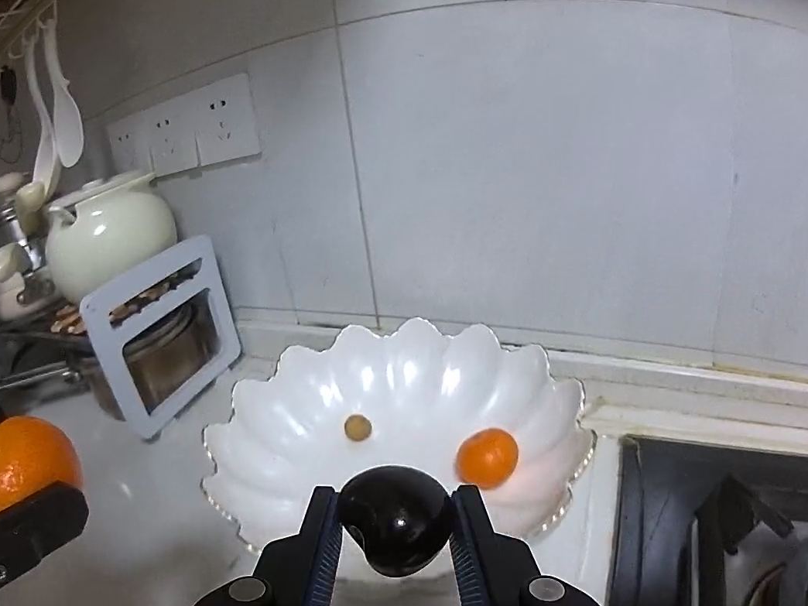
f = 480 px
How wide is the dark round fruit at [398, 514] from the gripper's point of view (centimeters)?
2.5 cm, roughly.
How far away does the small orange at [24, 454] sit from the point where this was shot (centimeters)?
Somewhere near 11.1 cm.
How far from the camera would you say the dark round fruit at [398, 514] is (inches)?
4.3 in, roughly.
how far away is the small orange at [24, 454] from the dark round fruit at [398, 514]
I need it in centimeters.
Looks like 11.3 cm.
